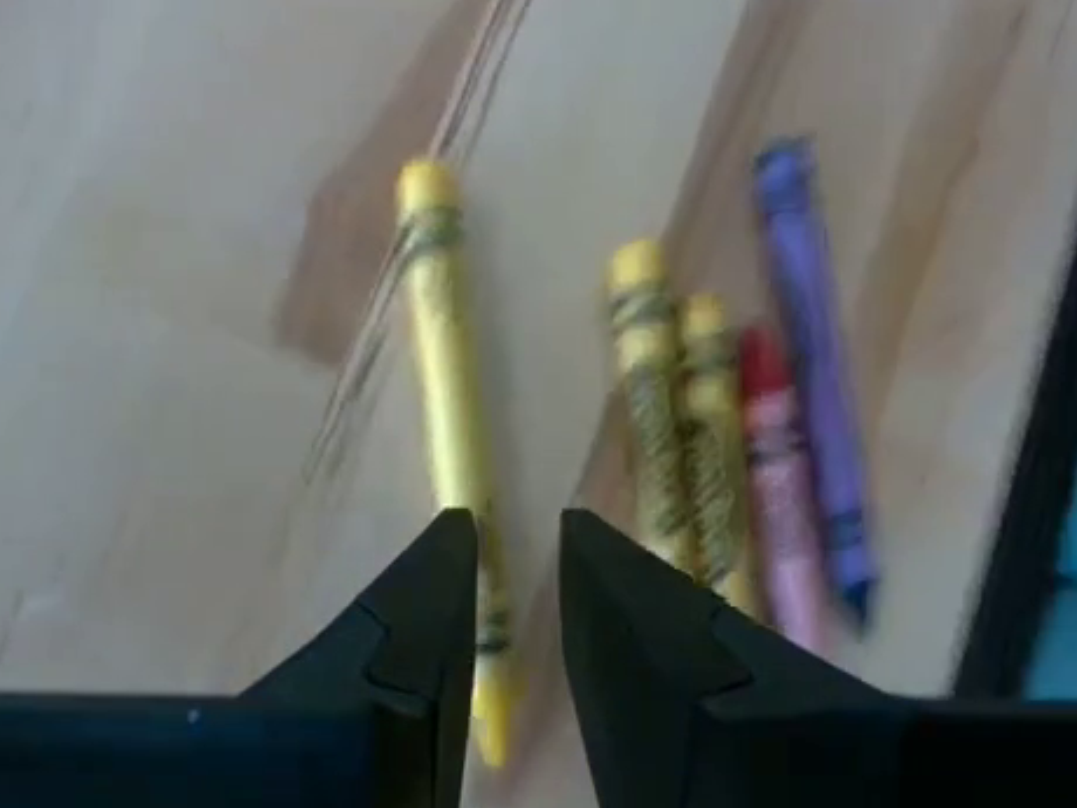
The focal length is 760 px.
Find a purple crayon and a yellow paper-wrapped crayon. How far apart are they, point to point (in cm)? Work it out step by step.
Purple crayon: pixel (785, 165), depth ≈ 13.9 cm
Yellow paper-wrapped crayon: pixel (712, 389), depth ≈ 13.1 cm
Offset in the image plane ≈ 4.5 cm
Depth offset = 13.9 − 13.1 = 0.8 cm
Straight-line distance = √(offset in the image plane² + depth offset²) = √(4.5² + 0.8²) = 4.6 cm
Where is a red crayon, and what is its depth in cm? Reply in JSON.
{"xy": [790, 546], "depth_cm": 14.1}
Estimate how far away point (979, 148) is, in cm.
15.8
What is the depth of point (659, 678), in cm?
6.6
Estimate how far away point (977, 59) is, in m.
0.158
